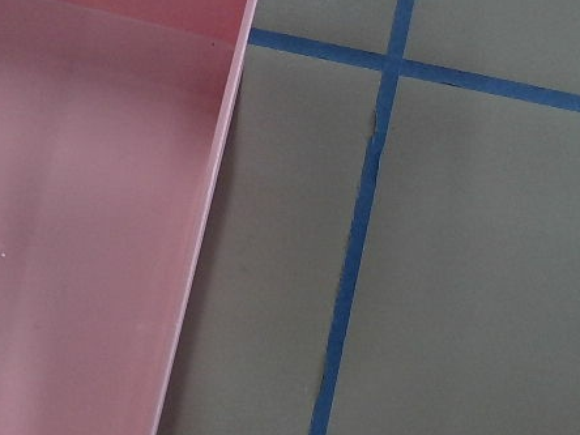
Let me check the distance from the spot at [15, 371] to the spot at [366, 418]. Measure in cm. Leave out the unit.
21.3
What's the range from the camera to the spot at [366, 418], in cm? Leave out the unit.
36.8
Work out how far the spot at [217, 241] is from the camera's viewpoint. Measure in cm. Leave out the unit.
36.4
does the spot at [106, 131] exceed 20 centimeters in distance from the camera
yes
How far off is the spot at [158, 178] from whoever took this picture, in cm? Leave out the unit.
36.2
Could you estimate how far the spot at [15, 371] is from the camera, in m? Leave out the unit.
0.359
